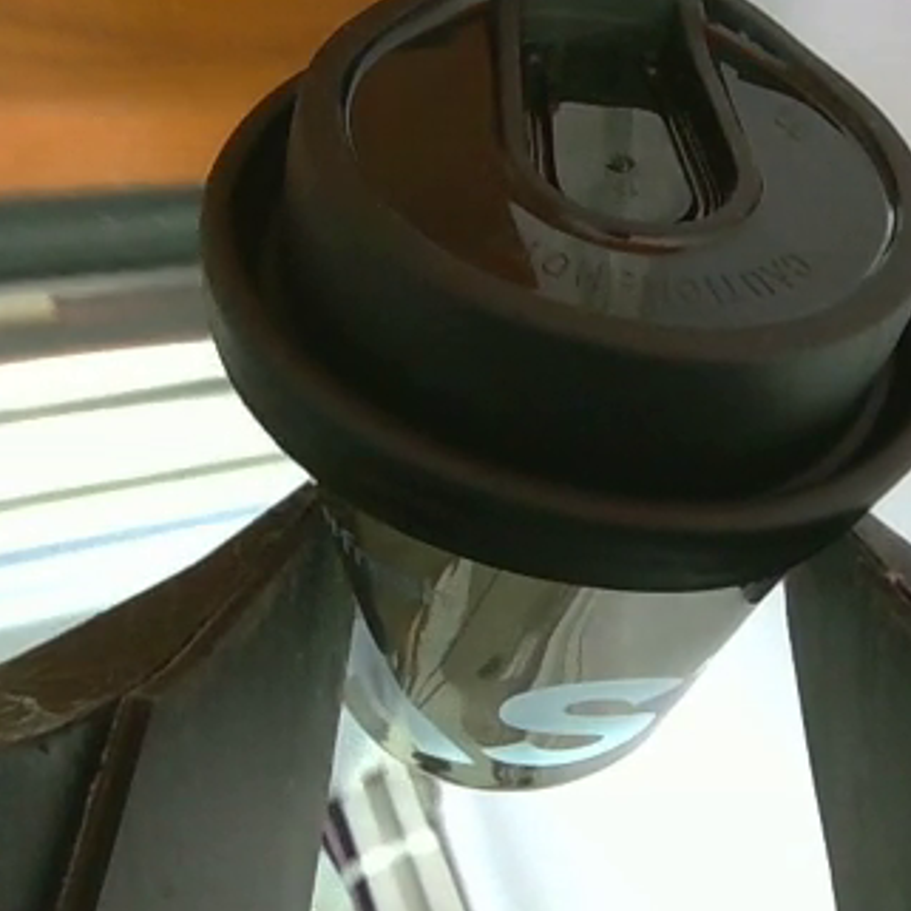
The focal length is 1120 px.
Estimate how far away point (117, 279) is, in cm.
20.7
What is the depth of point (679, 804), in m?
0.305
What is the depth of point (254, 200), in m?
0.117
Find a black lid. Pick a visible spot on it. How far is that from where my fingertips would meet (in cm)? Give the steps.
Where the fingertips would meet: pixel (571, 495), depth ≈ 14.9 cm
Black lid: pixel (569, 242), depth ≈ 10.4 cm
Forward = object depth − fingertip depth = 10.4 − 14.9 = -4.5 cm
Right of the fingertips ≈ 0.0 cm
Down from the fingertips ≈ -2.9 cm
Distance = √(forward² + right² + down²) = √((-4.5)² + 0.0² + (-2.9)²) = 5.4 cm
